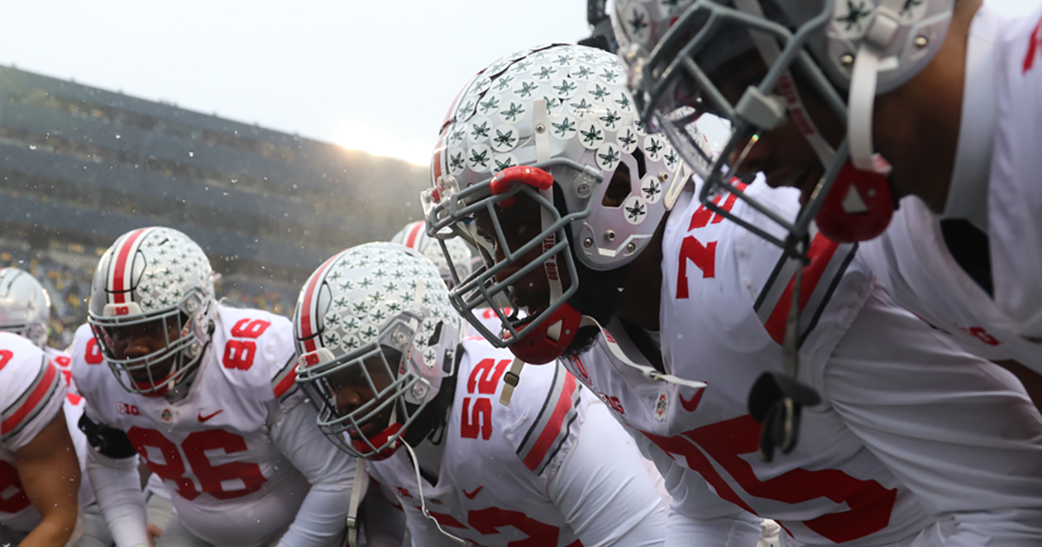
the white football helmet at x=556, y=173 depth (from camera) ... 4.7 ft
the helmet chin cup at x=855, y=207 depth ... 3.5 ft
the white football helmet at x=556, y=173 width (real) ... 0.8 ft
